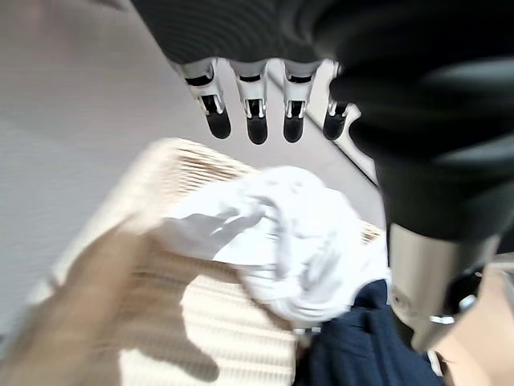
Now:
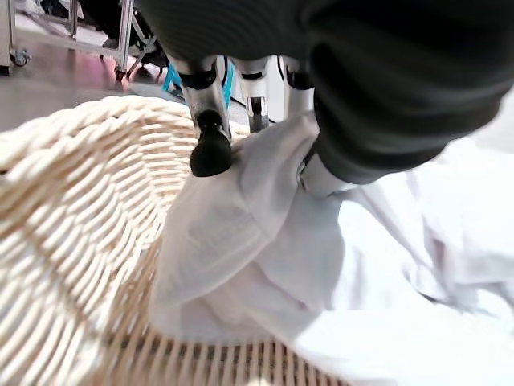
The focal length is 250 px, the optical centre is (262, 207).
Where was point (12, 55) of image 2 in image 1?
out of view
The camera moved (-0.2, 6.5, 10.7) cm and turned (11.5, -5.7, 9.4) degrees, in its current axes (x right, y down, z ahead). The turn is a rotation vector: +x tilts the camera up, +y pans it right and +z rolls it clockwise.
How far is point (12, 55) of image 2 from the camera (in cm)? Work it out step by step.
Match in image 1: out of view, so can't triangulate
Depth ≈ 107.6 cm
